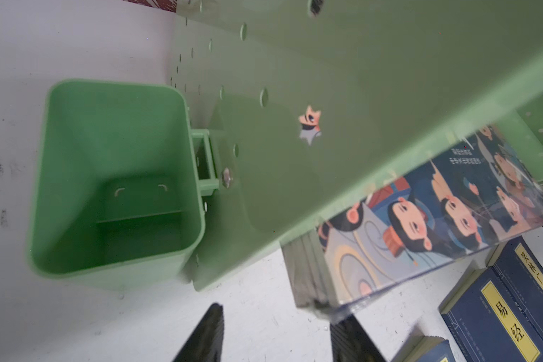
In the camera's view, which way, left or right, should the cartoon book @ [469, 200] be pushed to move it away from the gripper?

right

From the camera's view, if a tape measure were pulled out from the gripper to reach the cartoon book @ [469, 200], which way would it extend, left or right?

right

